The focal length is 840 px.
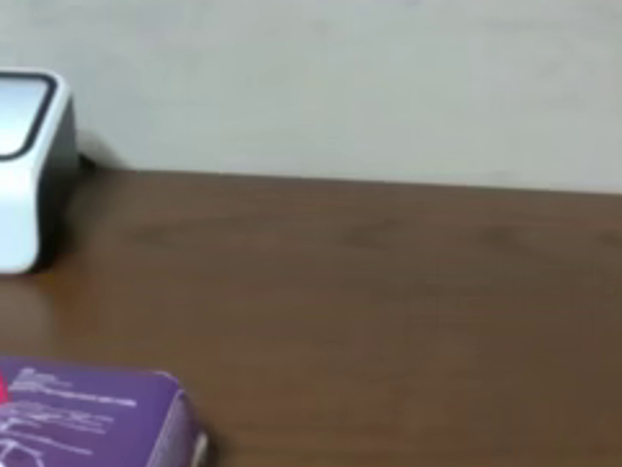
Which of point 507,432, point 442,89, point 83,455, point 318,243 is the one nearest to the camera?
point 83,455

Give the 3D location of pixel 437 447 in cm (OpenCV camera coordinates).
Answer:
(5.4, 9.2, 35.4)

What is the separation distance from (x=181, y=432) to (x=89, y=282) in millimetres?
197

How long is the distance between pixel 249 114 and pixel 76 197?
131 mm

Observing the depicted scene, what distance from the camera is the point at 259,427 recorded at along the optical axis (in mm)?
365

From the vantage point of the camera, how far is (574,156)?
0.58m

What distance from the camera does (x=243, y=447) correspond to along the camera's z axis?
1.158ft

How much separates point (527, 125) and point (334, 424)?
0.951ft

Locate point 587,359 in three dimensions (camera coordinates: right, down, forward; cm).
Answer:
(13.6, 6.3, 41.3)

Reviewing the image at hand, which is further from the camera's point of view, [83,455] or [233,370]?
[233,370]

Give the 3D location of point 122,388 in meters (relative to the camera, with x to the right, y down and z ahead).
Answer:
(-0.068, 0.056, 0.298)

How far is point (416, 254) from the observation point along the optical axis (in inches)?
19.93

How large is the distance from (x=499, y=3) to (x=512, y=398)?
0.27 m

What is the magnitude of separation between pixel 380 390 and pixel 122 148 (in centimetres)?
30.1

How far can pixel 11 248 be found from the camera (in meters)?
0.46

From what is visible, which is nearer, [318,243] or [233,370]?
[233,370]

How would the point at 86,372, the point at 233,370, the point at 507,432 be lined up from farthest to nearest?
the point at 233,370 > the point at 507,432 > the point at 86,372

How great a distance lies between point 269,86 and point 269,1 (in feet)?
0.18

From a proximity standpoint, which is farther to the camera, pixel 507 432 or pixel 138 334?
pixel 138 334

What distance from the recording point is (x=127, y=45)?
1.859 ft

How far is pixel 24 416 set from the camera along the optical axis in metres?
0.28

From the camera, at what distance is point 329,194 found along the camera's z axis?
0.58m

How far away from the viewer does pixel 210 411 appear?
14.72 inches
